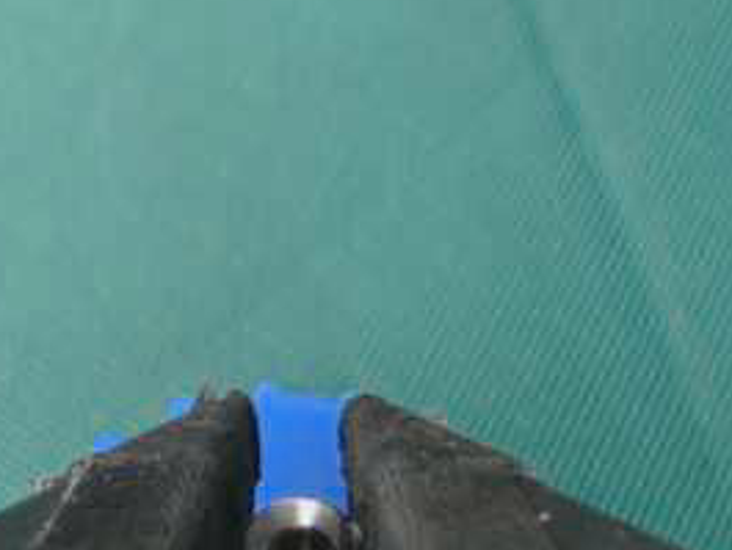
- Report the depth value at the point at (45, 230). (Unit: cm)
- around 24.4 cm
- How much further from the camera does the point at (393, 89) appear to be than the point at (399, 529) in cm?
- around 14.3 cm
- How far do you reckon the point at (711, 139) is from the point at (393, 89) in cm?
- around 4.6 cm
- I'd like to know the distance between the point at (366, 161) and the point at (443, 465). (Unit: cm)
- around 12.8 cm
- Estimate the distance from the camera to the point at (366, 161). (Unit: cm)
- around 25.4 cm
- Is the point at (443, 465) in excess of 19 cm from the lens?
- no
- please estimate depth for the point at (592, 493)
(Unit: cm)
- around 23.1 cm
- At what distance from the camera does the point at (711, 139) appear in cm?
- around 26.1 cm
